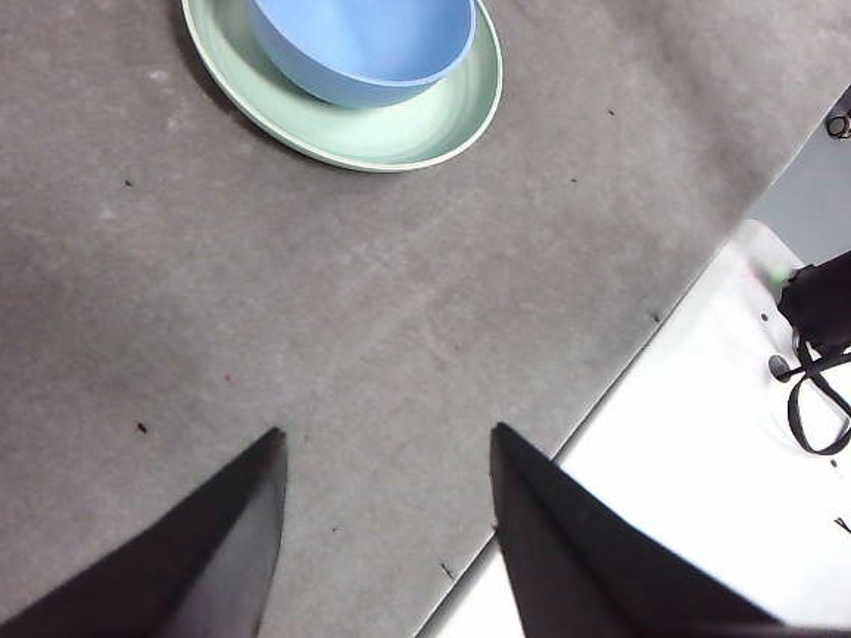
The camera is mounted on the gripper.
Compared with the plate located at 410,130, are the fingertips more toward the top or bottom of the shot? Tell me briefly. The fingertips are closer to the bottom edge than the plate located at 410,130.
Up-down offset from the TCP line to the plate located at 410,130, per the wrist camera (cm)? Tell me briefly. 1.6 centimeters up in the wrist view.
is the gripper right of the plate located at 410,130 No.
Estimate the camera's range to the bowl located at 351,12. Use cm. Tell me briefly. 43.0 centimeters from the camera.
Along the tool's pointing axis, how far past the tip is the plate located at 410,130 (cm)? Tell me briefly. Close to 31.8 centimeters.
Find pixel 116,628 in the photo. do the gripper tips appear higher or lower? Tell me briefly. In the photo, the gripper tips appear higher than pixel 116,628.
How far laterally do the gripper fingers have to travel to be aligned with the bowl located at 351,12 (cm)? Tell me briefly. I'd say 2.7 centimeters to the left.
